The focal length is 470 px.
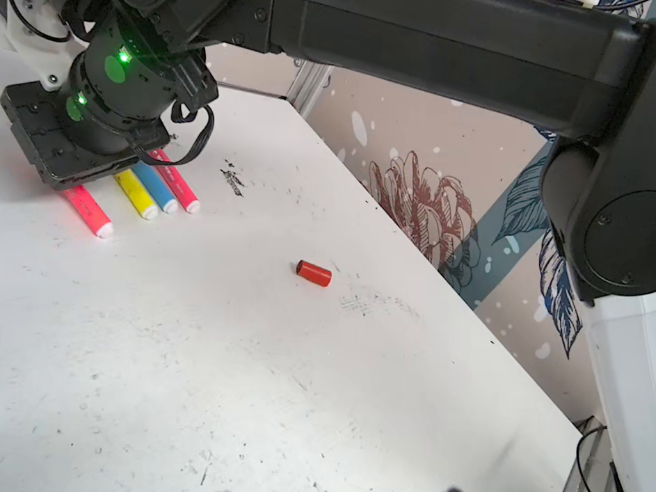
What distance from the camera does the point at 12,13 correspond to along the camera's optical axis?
33.2 centimetres

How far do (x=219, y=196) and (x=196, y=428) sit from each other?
10.85 inches

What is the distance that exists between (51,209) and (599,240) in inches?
15.84

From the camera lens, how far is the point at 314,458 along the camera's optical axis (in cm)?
36.7

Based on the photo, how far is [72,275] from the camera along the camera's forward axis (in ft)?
1.19

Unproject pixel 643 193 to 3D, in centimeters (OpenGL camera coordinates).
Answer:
(15.2, 2.3, -22.4)

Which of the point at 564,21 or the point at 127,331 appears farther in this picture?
the point at 127,331

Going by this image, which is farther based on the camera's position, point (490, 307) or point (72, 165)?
point (490, 307)

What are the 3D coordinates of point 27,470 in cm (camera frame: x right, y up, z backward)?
(-16.4, -11.4, -26.0)

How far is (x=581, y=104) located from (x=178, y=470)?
0.31 metres

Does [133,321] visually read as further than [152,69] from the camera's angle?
Yes

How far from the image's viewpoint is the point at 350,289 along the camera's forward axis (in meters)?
0.56

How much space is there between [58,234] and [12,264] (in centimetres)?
4.7

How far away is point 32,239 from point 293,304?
23.3 centimetres

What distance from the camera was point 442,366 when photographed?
55.8 cm

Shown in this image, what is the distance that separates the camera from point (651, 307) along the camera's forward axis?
9.99 inches

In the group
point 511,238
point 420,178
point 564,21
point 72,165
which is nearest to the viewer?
point 564,21

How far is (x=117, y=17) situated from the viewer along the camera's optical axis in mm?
264

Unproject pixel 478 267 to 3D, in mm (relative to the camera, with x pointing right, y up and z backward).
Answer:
(245, -32, -763)

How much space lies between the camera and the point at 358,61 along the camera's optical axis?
246 millimetres

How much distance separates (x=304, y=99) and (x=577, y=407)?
2.264ft

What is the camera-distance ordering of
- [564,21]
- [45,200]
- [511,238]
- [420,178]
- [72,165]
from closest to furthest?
[564,21], [72,165], [45,200], [511,238], [420,178]

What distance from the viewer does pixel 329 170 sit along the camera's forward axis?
0.77 m
